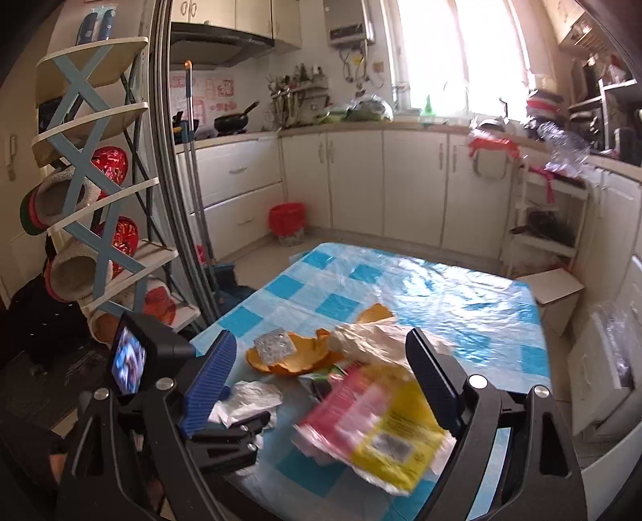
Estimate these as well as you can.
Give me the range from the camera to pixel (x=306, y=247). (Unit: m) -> around 1.62m
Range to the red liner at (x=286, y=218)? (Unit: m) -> around 1.57m
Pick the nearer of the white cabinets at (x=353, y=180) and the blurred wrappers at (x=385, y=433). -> the blurred wrappers
